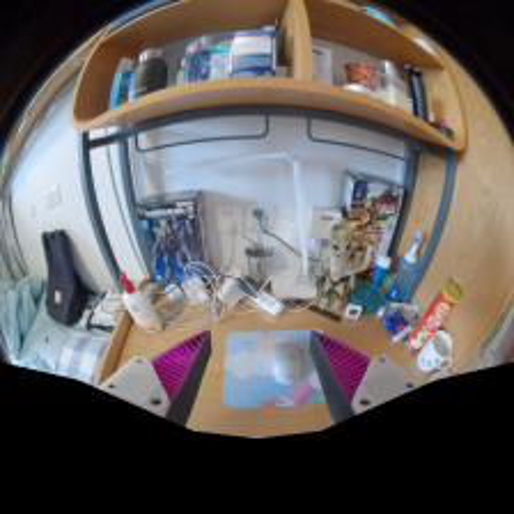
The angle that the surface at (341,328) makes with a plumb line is 90°.
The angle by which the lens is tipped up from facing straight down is 55°.
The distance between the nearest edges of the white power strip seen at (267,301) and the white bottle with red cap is 261 millimeters.
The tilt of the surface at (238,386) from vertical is 90°.
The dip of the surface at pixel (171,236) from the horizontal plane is 90°.
